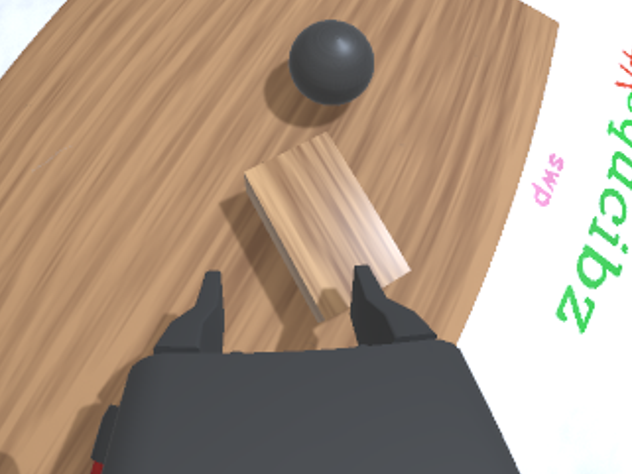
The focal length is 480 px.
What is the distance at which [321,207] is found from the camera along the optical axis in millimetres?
201

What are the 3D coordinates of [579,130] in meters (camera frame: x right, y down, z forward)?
(0.163, -0.057, 0.258)

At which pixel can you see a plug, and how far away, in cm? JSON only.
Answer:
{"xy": [101, 441], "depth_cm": 18.6}

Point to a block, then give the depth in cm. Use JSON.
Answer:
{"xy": [321, 223], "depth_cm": 20.0}

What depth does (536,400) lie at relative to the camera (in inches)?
8.70

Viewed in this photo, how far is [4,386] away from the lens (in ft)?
0.631

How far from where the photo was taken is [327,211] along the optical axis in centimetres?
20.1

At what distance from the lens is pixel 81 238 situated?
0.698 feet

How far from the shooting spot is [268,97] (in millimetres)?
239

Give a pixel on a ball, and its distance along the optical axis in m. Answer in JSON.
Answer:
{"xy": [331, 61], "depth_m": 0.203}

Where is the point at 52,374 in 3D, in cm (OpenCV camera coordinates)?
(-12.1, 7.0, 19.7)

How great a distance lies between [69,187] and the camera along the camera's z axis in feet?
0.713

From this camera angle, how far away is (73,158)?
221 millimetres
